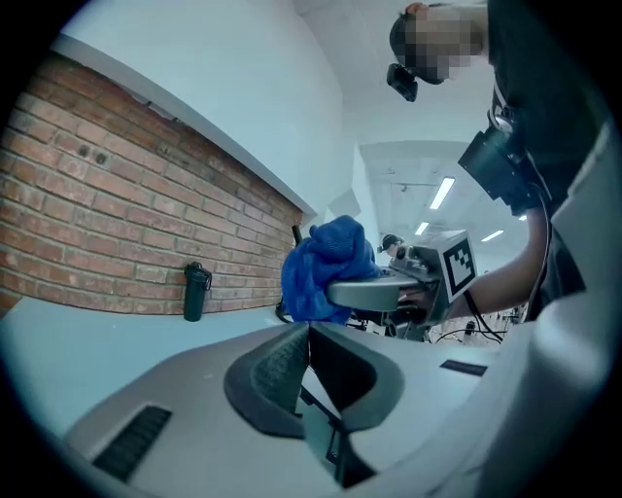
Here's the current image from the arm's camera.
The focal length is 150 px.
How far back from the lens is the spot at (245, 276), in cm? 70.1 cm
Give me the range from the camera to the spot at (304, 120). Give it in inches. 29.5 in
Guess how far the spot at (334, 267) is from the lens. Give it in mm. 139 mm
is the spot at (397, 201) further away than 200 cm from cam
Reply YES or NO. YES
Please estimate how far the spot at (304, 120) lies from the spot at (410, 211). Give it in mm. 4454 mm
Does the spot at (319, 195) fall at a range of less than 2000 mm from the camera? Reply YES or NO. YES
